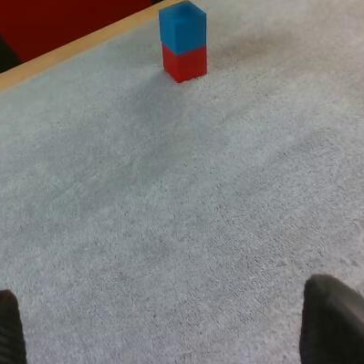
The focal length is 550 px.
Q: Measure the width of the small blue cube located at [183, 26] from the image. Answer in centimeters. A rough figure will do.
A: About 5 cm, judging by the image.
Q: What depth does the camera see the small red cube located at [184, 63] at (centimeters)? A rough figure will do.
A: Roughly 61 cm.
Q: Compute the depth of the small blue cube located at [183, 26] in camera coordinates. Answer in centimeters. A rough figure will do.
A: Depth: 58 cm.
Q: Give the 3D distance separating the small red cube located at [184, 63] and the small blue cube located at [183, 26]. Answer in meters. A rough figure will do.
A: They're about 0.05 m apart.
